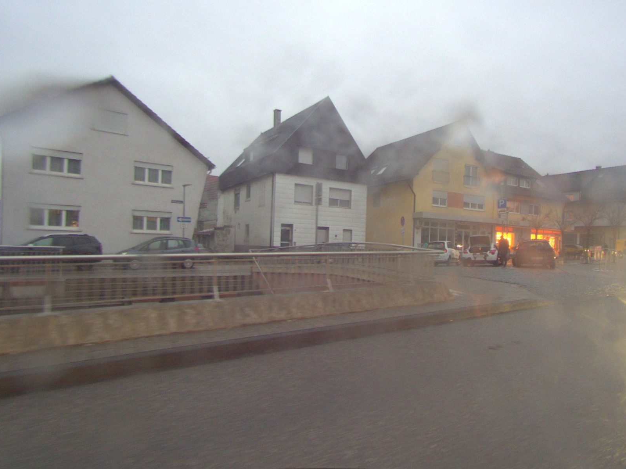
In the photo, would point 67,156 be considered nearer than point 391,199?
Yes

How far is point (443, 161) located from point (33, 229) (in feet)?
103

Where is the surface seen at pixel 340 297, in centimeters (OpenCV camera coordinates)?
(48, 104, 662)

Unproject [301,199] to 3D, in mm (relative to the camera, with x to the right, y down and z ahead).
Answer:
(-851, -2615, 30185)

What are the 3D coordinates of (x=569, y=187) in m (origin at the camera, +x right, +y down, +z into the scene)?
(37.85, -6.76, 55.57)

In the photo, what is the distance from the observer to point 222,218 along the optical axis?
130 feet

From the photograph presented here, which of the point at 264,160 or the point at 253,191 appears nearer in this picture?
the point at 264,160

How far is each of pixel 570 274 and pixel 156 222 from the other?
21.5 meters

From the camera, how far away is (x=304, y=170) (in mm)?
30040

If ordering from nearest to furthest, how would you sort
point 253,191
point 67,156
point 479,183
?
point 67,156, point 253,191, point 479,183

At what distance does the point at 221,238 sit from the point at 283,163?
1071 cm

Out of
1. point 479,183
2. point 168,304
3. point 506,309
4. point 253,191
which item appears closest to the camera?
point 506,309

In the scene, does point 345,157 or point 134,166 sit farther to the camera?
point 345,157

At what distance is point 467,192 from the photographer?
122 ft

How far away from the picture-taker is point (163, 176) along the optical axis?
2420cm

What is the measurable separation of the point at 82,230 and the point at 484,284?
68.0 ft

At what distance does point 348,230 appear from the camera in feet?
107

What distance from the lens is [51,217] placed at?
20914 millimetres

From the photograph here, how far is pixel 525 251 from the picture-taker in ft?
62.9

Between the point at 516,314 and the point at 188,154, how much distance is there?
22034mm

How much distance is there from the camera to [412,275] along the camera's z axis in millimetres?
7960

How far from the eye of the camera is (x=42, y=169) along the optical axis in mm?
20541

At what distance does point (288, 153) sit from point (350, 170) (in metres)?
5.71
